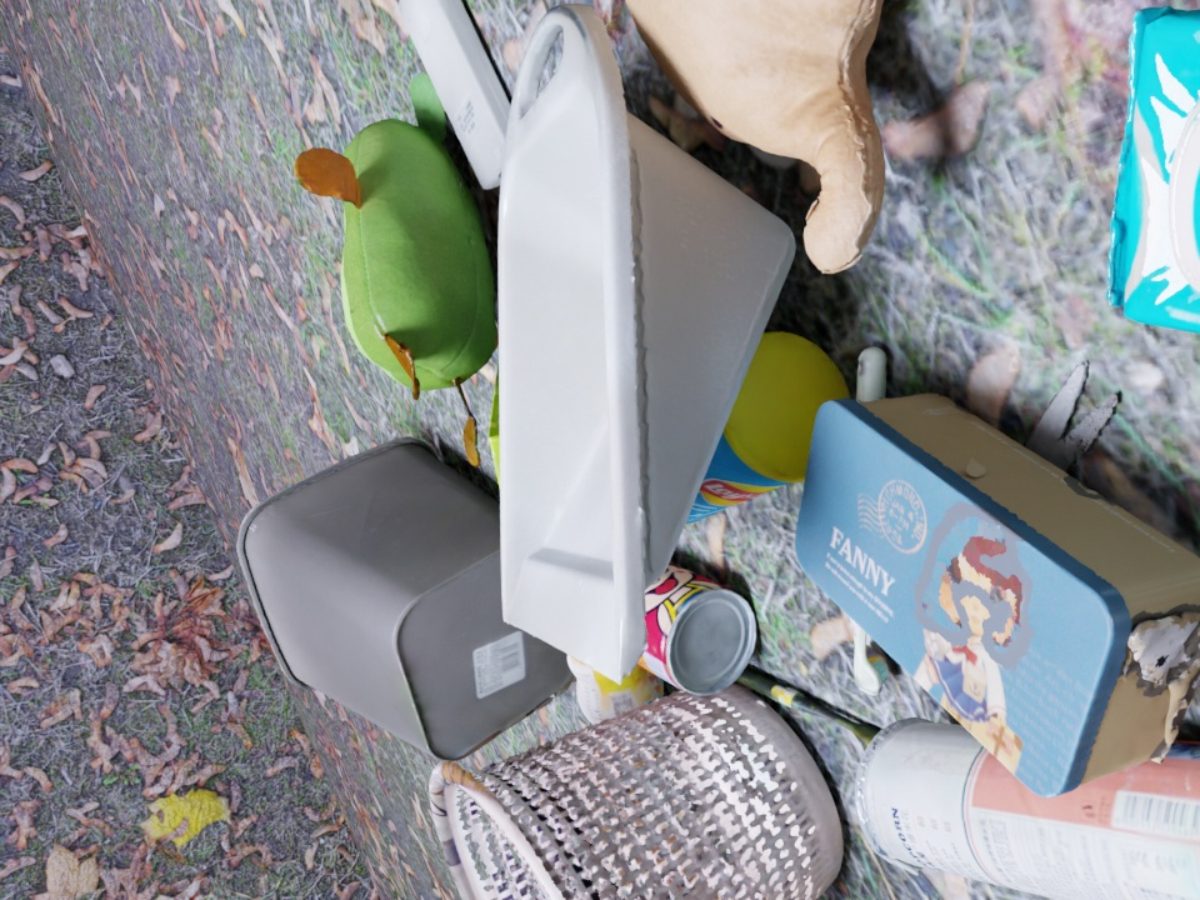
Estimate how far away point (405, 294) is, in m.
0.693
